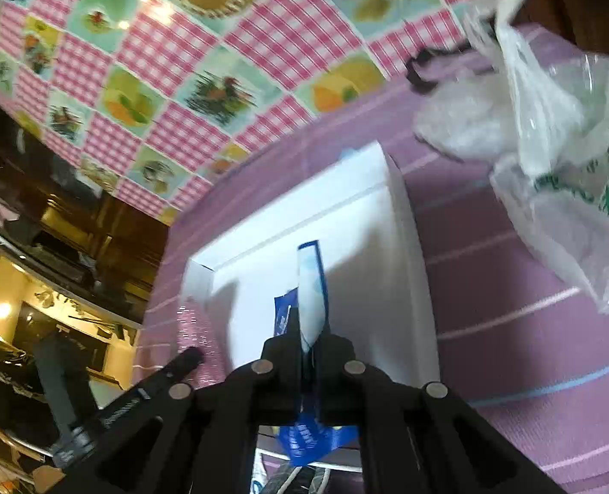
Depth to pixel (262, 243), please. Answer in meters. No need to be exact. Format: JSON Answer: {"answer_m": 0.27}
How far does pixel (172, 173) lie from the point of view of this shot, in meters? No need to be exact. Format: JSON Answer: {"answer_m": 0.46}
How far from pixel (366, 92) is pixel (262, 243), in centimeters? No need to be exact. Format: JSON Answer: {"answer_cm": 24}
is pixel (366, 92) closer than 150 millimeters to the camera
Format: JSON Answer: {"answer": false}
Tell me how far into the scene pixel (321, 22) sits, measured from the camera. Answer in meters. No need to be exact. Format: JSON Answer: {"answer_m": 0.22}
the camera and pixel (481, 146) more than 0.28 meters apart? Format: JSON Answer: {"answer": false}
